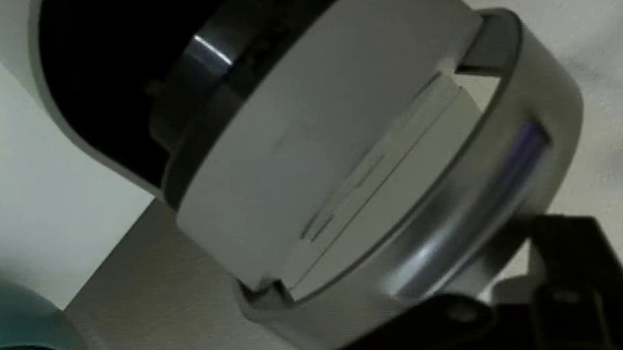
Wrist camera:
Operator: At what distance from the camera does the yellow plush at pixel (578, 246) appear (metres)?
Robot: Not in this picture.
Operator: In terms of depth, which comes first from the camera: pixel (281, 49) or pixel (27, 15)?
Robot: pixel (281, 49)
Operator: Locate a silver handle and estimate the distance from the camera (metres).
Robot: (448, 219), 0.168 m
